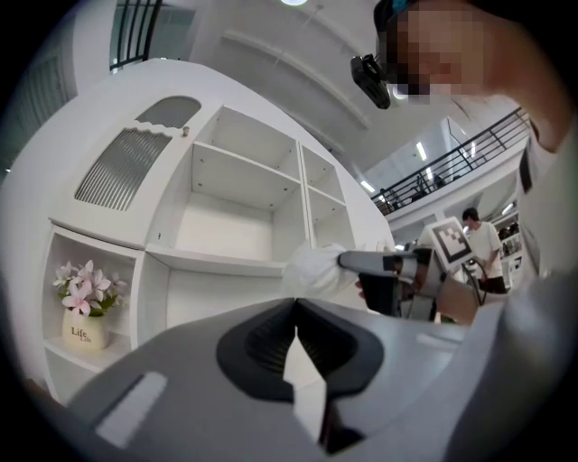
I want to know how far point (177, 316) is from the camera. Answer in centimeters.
Point (177, 316) lies at roughly 31.9 cm from the camera.
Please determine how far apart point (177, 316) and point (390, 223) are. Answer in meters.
The vector from point (177, 316) to point (390, 223) has a length of 4.150 m.
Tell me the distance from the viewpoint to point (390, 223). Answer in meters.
Looking through the camera, point (390, 223) is about 3.150 m away.
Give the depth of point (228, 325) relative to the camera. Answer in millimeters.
Point (228, 325) sits 63 mm from the camera.
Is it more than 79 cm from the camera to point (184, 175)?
No
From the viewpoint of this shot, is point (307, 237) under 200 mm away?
No
